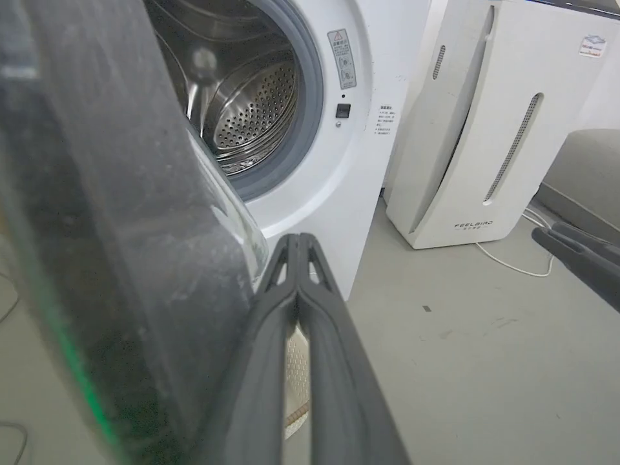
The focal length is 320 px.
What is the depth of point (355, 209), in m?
0.605
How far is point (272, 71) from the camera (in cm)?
78.9
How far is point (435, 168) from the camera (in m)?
0.871
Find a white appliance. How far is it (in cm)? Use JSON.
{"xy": [521, 50], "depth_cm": 66.6}
